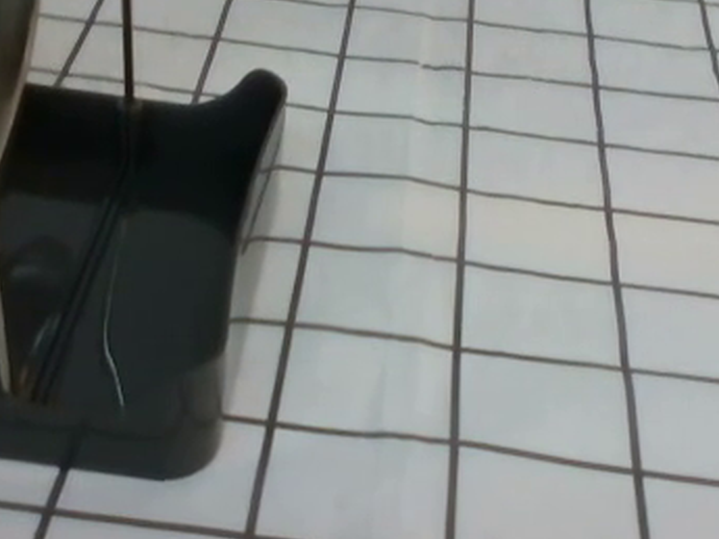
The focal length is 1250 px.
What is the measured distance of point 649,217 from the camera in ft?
1.395

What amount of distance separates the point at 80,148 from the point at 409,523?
0.180m

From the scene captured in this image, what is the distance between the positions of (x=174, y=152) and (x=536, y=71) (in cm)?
15.9

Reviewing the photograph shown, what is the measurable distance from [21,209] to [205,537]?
14.3 cm

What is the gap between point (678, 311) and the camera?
38.7 cm

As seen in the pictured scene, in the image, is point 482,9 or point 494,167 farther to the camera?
point 482,9

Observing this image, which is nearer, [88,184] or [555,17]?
[88,184]

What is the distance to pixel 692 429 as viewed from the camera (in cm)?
34.5

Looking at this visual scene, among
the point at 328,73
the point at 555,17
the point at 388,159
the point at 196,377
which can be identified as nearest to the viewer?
the point at 196,377

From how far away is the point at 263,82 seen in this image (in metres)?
0.396

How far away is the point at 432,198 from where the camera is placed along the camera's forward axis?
42.1cm

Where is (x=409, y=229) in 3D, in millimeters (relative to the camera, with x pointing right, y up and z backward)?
(16, 13, -405)

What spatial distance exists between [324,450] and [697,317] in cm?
13.2

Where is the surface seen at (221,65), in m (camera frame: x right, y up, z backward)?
(-0.052, 0.077, -0.476)

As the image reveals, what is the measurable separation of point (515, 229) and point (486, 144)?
51mm

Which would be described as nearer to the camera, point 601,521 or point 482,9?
point 601,521

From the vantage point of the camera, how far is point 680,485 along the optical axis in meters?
0.328

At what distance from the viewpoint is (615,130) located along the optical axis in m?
0.469

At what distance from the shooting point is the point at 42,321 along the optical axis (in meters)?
0.350

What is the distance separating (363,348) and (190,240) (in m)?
0.069

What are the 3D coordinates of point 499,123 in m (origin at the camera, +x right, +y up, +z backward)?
(0.051, 0.053, -0.463)

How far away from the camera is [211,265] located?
0.377 metres

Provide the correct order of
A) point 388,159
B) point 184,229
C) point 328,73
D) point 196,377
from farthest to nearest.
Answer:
point 328,73 > point 388,159 > point 184,229 > point 196,377
